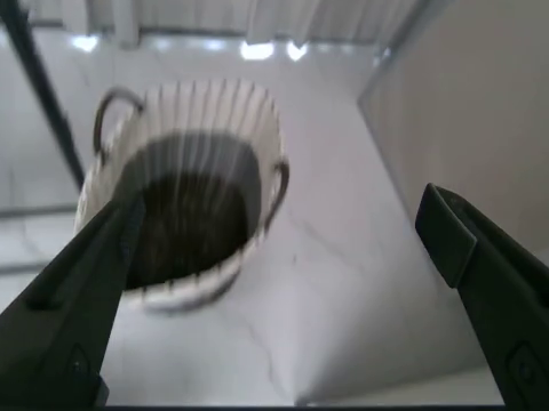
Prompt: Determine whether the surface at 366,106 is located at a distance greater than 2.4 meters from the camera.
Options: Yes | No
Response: No

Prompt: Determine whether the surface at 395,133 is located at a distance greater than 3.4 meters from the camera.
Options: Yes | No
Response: No

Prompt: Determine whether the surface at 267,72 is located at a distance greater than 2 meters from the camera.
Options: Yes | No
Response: No

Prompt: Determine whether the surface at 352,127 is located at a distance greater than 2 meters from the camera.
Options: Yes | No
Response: No

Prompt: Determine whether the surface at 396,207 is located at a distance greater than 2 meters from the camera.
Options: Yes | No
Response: No

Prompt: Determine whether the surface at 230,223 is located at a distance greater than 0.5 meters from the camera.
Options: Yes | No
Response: Yes

